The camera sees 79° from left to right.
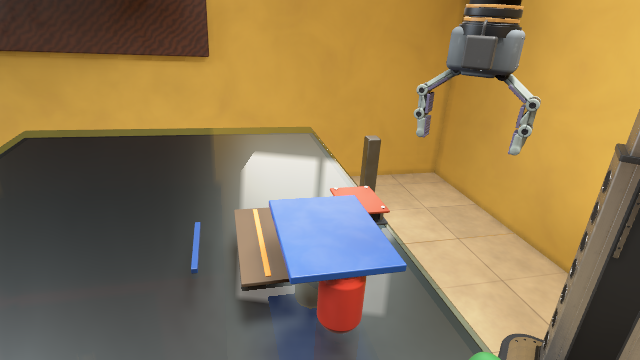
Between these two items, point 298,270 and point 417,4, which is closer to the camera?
point 298,270

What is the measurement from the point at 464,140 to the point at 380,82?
759 mm

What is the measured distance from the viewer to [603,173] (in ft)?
6.04

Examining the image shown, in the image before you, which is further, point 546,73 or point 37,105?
point 37,105

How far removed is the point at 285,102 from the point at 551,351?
2.15m

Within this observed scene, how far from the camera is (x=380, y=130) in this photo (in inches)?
119.21

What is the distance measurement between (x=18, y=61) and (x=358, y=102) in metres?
2.15

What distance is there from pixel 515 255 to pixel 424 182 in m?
1.03

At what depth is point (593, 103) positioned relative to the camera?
187.3cm

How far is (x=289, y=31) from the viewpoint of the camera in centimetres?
257.3

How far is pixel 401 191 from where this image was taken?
2911 millimetres

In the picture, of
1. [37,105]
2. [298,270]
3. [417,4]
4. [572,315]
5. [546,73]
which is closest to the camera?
[298,270]

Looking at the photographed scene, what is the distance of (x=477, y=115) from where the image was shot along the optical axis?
271.8 cm

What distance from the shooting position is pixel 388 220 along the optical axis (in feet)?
8.15

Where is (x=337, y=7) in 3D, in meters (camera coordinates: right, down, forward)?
(0.117, -1.153, 2.587)

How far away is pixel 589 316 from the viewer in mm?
1020

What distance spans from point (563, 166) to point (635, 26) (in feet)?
2.32

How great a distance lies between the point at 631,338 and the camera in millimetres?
984

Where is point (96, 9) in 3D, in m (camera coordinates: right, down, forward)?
(-1.275, -0.972, 2.207)

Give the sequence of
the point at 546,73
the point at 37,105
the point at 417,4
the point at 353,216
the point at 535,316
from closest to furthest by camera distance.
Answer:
the point at 353,216 < the point at 535,316 < the point at 546,73 < the point at 37,105 < the point at 417,4

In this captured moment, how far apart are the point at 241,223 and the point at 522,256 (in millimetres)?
1933

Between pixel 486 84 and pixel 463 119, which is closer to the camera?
pixel 486 84

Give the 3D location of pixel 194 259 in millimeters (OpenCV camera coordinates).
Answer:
(-219, 139, 675)
